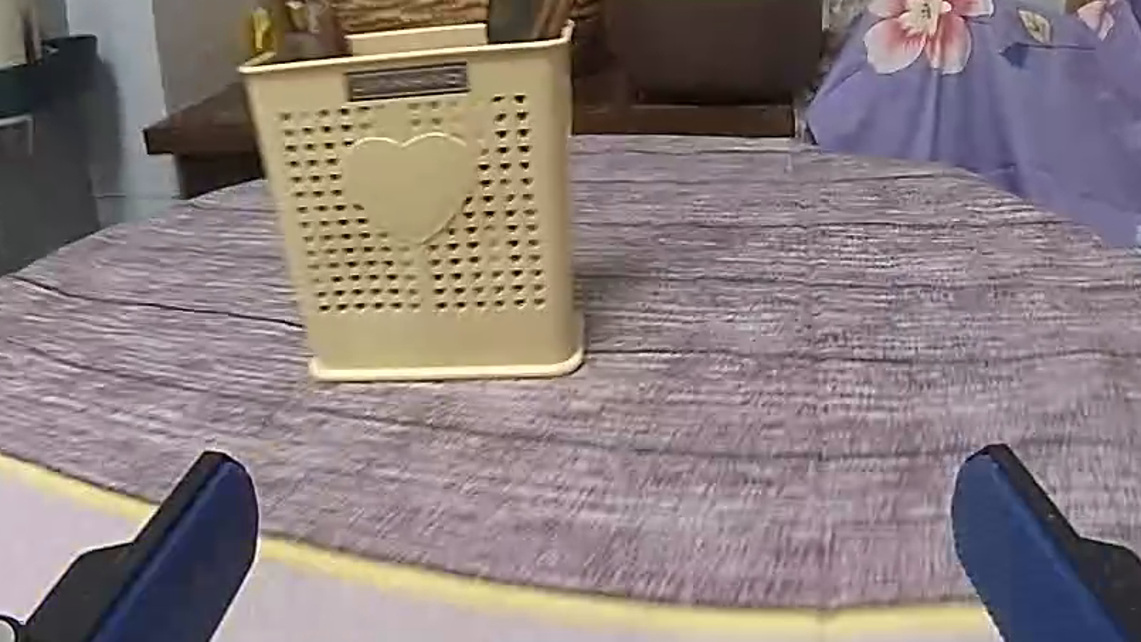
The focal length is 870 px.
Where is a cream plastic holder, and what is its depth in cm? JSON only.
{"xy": [417, 159], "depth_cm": 36.6}
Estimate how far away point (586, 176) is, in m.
0.68
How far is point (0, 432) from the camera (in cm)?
35.4
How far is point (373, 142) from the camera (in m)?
0.36
